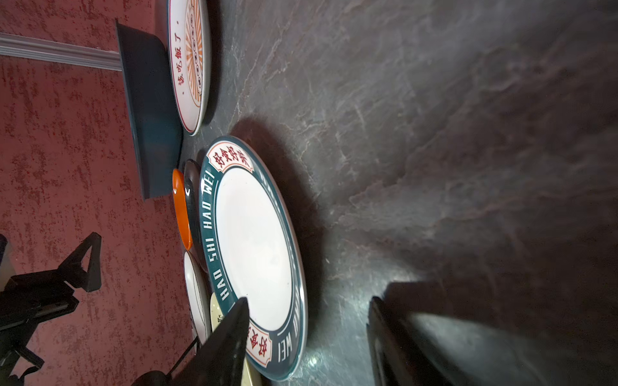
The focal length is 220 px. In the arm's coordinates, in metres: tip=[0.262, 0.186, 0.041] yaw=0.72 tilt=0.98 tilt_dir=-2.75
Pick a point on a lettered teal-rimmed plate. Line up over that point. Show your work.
Lettered teal-rimmed plate: at (252, 255)
Going straight down, the gripper lands at: (348, 286)
Error right in the picture ≈ -0.107 m
Error up in the picture ≈ -0.026 m, after correcting for the viewing angle (in raw pixels, the point is above the landing spot)
Picture right, in the arm's axes = (cos(yaw), sin(yaw)) = (cos(0.72), sin(0.72)) = (0.752, 0.659)
Picture up, in the arm's axes = (-sin(yaw), cos(yaw)) = (-0.659, 0.752)
Move = error right × picture right + error up × picture up = -0.107 × (0.752, 0.659) + (-0.026) × (-0.659, 0.752) = (-0.063, -0.090) m
Target = tip + move = (0.262, 0.186) + (-0.063, -0.090) = (0.199, 0.096) m
Distance to move = √((-0.063)² + (-0.090)²) = 0.110 m
Lined up before moving (within 0.02 m)? 0.110 ≥ 0.02, so no
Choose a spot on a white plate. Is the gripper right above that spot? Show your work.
White plate: at (190, 30)
Going straight down, the gripper lands at: (348, 286)
Error right in the picture ≈ -0.246 m
Error up in the picture ≈ 0.190 m
Picture right, in the arm's axes = (cos(yaw), sin(yaw)) = (cos(0.72), sin(0.72)) = (0.752, 0.659)
Picture up, in the arm's axes = (-sin(yaw), cos(yaw)) = (-0.659, 0.752)
Move = error right × picture right + error up × picture up = -0.246 × (0.752, 0.659) + 0.190 × (-0.659, 0.752) = (-0.310, -0.019) m
Target = tip + move = (0.262, 0.186) + (-0.310, -0.019) = (-0.048, 0.167) m
Distance to move = √((-0.310)² + (-0.019)²) = 0.311 m
Lined up (within 0.02 m)? 0.311 ≥ 0.02, so no
